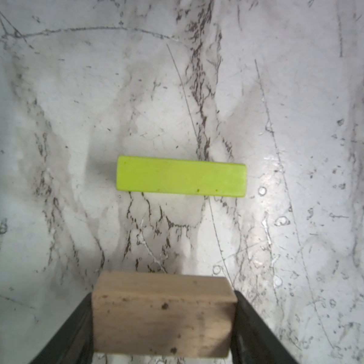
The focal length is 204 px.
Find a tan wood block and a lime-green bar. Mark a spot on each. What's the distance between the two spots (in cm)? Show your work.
Tan wood block: at (163, 315), depth ≈ 8.3 cm
Lime-green bar: at (182, 176), depth ≈ 9.3 cm
Offset across the image ≈ 5.4 cm
Depth offset = 9.3 - 8.3 = 1.0 cm
Straight-line distance = √(offset across the image² + depth offset²) = √(5.4² + 1.0²) = 5.5 cm
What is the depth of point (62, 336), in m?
0.07
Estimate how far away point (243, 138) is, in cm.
12.5
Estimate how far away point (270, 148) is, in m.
0.13
